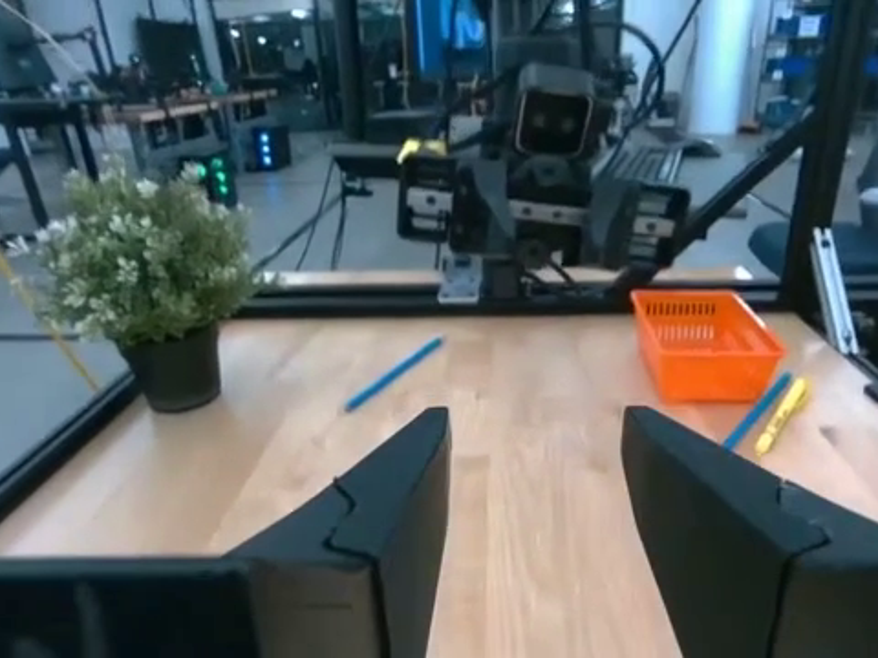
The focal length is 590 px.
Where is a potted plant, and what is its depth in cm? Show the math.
Pixel: (143, 282)
Endpoints: (100, 337), (210, 203)
Size in the image = sqrt((210 - 100)^2 + (337 - 203)^2) = 173 px
Real size: about 13.7 cm
Depth = focal length * real size / size in the image = 590 * 13.7 / 173 = 46.7 cm
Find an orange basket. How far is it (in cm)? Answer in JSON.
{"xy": [699, 328], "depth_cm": 66.0}
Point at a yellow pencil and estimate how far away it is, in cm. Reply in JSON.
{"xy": [798, 393], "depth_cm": 53.9}
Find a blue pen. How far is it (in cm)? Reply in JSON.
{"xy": [432, 346], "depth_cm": 66.3}
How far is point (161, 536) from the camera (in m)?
0.405
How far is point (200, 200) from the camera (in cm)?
49.5
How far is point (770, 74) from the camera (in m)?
4.661
